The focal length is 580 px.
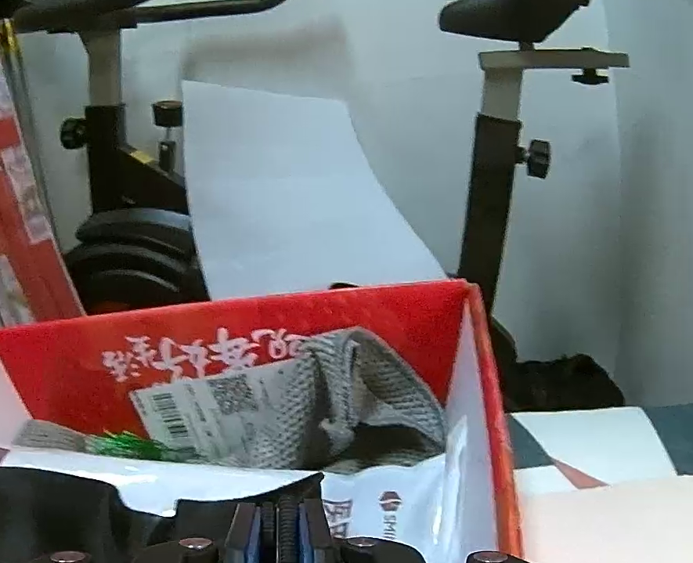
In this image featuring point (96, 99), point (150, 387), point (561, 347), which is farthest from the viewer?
point (561, 347)

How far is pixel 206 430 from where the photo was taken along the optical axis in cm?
33.0

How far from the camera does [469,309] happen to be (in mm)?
269

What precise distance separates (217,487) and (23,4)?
793mm

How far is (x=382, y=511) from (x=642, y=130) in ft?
2.762

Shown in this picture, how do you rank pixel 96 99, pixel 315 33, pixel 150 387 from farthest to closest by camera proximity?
1. pixel 315 33
2. pixel 96 99
3. pixel 150 387

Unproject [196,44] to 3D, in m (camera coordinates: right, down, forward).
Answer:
(-0.276, -0.472, 1.052)

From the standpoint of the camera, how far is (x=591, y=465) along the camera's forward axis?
1.085 feet

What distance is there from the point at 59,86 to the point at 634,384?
50.58 inches

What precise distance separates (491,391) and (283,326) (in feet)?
0.438

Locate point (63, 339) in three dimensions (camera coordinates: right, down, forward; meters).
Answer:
(-0.171, 0.031, 0.325)

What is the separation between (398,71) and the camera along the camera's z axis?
1.010 meters

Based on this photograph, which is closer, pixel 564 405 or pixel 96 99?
pixel 96 99

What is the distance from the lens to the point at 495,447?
0.171 metres

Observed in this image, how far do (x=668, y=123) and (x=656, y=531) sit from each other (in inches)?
25.10

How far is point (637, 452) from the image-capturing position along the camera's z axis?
333 millimetres

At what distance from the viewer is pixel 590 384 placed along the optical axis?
1.055 meters

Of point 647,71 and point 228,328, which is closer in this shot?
point 228,328

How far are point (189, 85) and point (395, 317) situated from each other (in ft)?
2.192

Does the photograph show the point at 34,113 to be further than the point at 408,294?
Yes

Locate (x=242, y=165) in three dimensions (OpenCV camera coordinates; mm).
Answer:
(-156, -181, 881)

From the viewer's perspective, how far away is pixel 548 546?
0.273 metres

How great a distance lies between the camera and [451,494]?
0.674ft
